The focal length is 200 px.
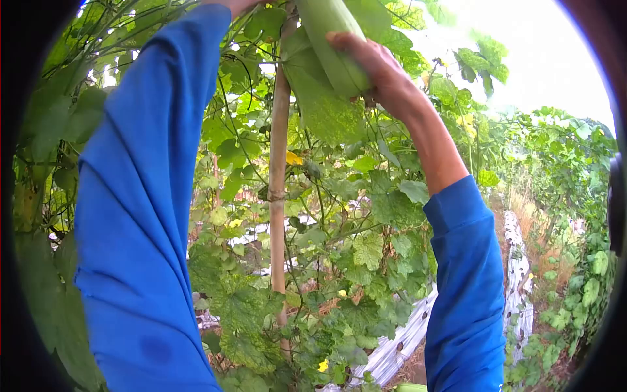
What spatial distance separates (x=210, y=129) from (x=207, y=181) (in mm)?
1179

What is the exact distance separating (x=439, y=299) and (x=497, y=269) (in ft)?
0.26

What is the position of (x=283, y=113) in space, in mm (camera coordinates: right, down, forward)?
(-62, -166, 333)

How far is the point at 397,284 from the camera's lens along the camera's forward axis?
705 mm

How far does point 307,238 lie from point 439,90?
1.823ft

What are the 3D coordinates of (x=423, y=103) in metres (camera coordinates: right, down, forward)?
(0.112, -0.108, 0.172)

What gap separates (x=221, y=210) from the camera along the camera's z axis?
59.00 inches

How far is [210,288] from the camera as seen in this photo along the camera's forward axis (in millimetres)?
305

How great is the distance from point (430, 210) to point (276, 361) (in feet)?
1.79

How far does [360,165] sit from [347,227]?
363 millimetres

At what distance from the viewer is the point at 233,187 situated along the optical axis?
485 millimetres

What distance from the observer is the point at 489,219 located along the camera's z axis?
0.468 ft

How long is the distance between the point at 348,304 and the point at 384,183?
508mm

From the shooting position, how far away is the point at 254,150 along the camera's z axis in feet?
1.53

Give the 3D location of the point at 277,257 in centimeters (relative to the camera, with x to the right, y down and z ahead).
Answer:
(-9.1, 11.8, 43.6)

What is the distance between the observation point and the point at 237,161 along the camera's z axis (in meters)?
0.45

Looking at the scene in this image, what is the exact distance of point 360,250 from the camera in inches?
21.27

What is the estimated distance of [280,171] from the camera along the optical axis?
37.1 centimetres
